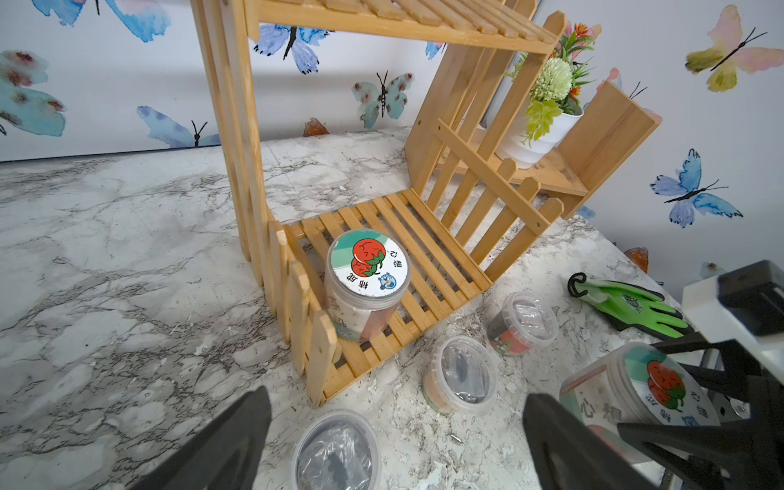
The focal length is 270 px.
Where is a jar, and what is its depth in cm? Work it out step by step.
Pixel: (368, 268)
Opposite edges: (359, 341), (373, 230)
Span in pixels = sqrt((373 - 359)**2 + (341 - 230)**2) = 112 px
Physical span ~ 11.1 cm
Distance = focal length * physical span / span in pixels = 270 * 11.1 / 112 = 26.8 cm
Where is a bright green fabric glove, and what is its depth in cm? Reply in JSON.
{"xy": [630, 305], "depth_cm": 49.0}
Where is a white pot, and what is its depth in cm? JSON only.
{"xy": [521, 150], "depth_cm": 48.9}
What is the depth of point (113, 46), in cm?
33.4
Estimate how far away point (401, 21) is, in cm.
15.8
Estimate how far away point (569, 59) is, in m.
0.45
